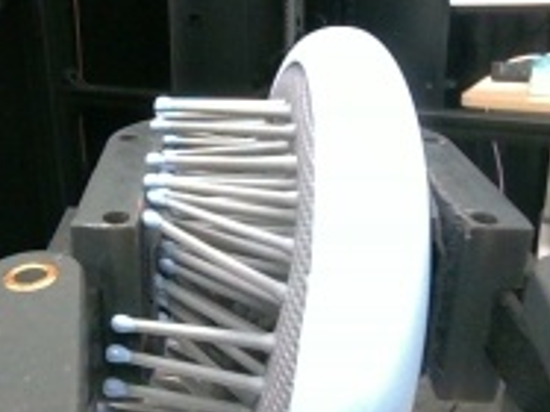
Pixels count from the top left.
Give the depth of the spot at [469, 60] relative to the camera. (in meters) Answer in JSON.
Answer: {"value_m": 1.811}
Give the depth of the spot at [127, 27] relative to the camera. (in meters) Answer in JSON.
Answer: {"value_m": 1.409}
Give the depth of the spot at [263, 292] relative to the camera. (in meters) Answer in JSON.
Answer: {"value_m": 0.087}
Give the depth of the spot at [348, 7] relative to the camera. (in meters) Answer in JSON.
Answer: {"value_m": 1.918}
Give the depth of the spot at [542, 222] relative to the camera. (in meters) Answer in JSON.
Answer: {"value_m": 1.563}
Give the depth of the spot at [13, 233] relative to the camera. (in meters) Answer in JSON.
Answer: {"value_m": 1.526}
